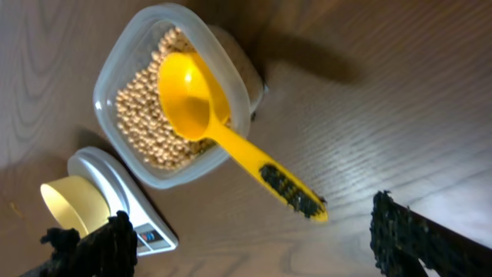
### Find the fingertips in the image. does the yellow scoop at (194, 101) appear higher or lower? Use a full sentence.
In the image, the yellow scoop at (194, 101) appears higher than the fingertips.

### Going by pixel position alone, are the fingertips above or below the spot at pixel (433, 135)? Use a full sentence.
The fingertips appear below the spot at pixel (433, 135) in the photo.

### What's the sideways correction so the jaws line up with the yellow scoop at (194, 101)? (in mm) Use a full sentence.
Laterally, the yellow scoop at (194, 101) lies away from the gripper tips by 41mm left.

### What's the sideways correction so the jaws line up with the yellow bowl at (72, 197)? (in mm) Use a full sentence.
Laterally, the yellow bowl at (72, 197) lies away from the gripper tips by 254mm left.

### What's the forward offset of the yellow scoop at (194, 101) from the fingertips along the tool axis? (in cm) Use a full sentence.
The along-axis distance from the fingertips to the yellow scoop at (194, 101) works out to 12.5cm.

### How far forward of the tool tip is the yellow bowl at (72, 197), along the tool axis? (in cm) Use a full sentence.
Looking down the gripper's axis, the fingertips are behind the yellow bowl at (72, 197) by 22.1cm.

